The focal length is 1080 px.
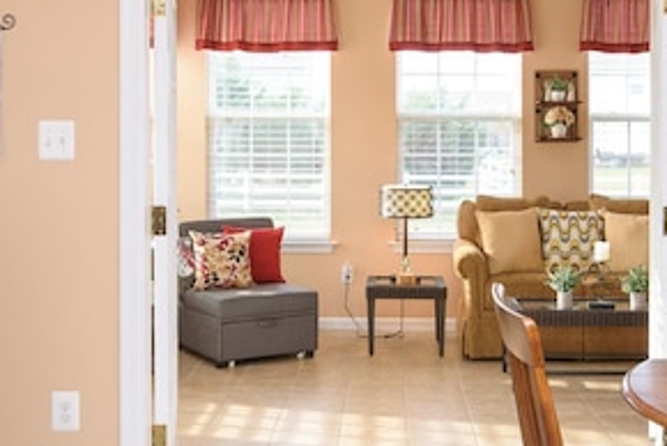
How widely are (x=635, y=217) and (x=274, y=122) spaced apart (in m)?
2.62

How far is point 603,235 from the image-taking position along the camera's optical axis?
7.12 m

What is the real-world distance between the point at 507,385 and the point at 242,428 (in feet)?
5.44

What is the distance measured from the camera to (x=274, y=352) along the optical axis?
660 centimetres

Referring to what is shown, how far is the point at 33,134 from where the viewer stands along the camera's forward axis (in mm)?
3443

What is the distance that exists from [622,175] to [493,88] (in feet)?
3.67

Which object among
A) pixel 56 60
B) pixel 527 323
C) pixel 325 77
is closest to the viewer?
pixel 527 323

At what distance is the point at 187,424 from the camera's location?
200 inches

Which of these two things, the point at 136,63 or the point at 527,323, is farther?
the point at 136,63

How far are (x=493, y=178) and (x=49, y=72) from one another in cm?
489

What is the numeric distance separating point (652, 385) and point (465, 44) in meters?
5.48

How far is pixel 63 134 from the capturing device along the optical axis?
3.44 meters

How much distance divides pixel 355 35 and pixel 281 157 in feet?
3.38

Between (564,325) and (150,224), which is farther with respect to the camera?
(564,325)

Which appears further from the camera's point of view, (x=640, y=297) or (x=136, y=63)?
(x=640, y=297)

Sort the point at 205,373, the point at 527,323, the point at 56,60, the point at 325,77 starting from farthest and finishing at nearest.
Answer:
the point at 325,77 → the point at 205,373 → the point at 56,60 → the point at 527,323

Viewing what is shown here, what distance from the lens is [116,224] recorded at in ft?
11.3

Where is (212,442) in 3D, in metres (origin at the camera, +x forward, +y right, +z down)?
(4.76, -0.53, 0.96)

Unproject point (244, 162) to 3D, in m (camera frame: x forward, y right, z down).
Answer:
(7.86, -0.65, -0.45)

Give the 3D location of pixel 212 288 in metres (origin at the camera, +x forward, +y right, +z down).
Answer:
(6.81, -0.76, 0.41)

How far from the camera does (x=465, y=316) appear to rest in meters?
6.76

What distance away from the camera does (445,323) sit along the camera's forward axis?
737 cm

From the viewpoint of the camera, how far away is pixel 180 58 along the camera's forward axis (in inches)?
303
